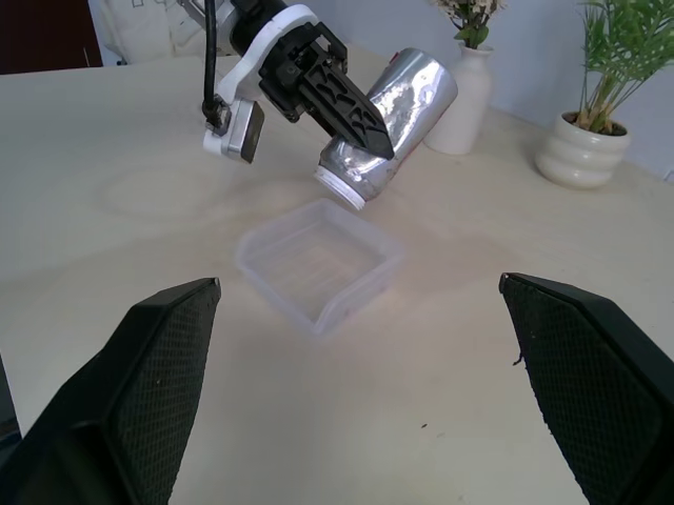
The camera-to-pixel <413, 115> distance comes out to 11.3 inches.
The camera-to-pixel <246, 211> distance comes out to 16.8 inches.
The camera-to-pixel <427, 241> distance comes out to 16.7 inches.
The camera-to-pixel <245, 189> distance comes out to 18.0 inches.
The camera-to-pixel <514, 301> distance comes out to 3.9 inches.
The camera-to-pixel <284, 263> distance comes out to 14.7 inches.
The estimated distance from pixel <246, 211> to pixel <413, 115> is 8.1 inches.
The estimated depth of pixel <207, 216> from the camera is 16.4 inches.
